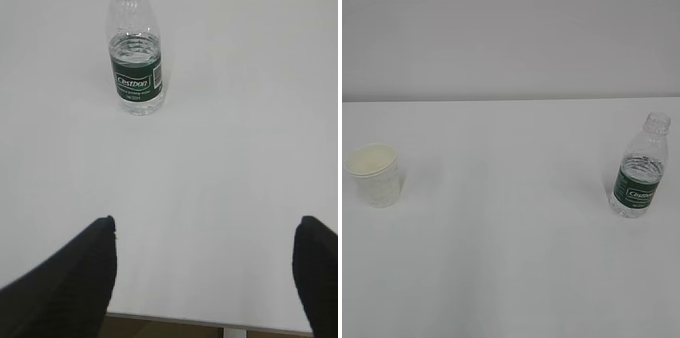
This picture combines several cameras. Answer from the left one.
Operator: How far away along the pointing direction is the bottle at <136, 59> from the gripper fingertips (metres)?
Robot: 0.299 m
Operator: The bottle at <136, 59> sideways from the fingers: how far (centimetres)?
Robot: 6.9 cm to the left
